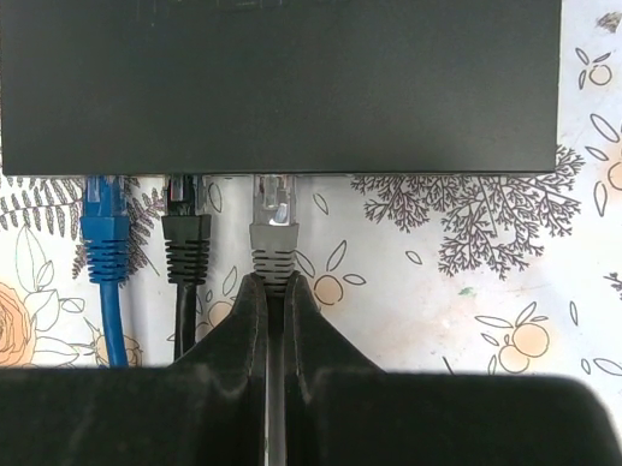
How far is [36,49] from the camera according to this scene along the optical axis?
0.135 meters

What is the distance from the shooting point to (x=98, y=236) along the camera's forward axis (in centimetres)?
14.7

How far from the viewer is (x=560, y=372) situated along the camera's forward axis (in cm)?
14.1

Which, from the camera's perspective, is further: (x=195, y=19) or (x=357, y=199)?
(x=357, y=199)

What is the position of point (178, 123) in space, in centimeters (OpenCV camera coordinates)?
(-3.7, -3.1, 13.0)

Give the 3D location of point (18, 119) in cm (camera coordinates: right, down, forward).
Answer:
(-9.0, -3.5, 13.9)

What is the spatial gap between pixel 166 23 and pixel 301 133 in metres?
0.050

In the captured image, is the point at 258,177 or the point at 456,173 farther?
the point at 258,177

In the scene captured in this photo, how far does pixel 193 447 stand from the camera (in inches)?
1.33

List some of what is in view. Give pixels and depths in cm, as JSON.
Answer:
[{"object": "black plug", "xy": [187, 251], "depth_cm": 14.7}, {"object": "grey plug", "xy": [276, 233], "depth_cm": 13.9}]

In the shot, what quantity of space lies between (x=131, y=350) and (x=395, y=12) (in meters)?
0.138

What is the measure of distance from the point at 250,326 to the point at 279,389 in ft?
0.127

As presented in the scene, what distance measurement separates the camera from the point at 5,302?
0.573ft

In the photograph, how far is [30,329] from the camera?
173 millimetres

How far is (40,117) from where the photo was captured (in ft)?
0.451

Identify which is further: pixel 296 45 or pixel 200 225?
pixel 200 225

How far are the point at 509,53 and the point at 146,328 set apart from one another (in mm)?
140

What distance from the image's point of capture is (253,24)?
124 mm
